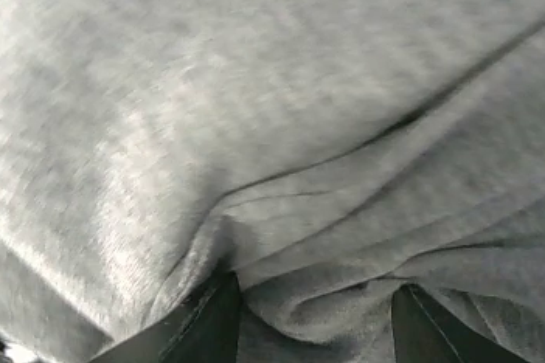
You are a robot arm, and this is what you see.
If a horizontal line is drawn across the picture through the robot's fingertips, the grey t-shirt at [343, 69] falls above it.
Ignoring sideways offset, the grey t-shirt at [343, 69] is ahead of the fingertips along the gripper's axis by 0.6 centimetres.
